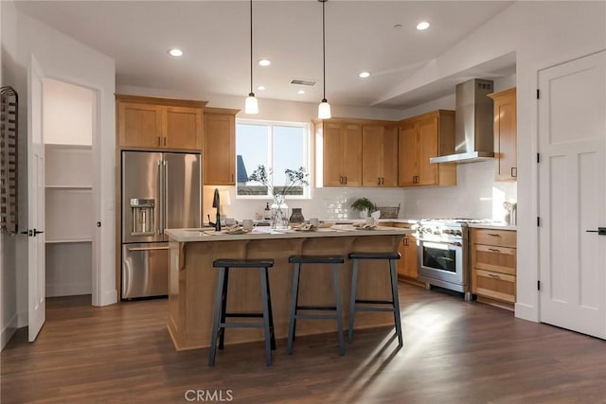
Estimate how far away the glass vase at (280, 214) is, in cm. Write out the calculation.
Endpoints: (280, 194), (280, 229)
True size ≈ 31.0 cm
Size in pixels = 229 - 194 = 35 px
Focal length ≈ 450 px
Distance = focal length * true size / size in pixels = 450 * 31.0 / 35 = 398.6 cm
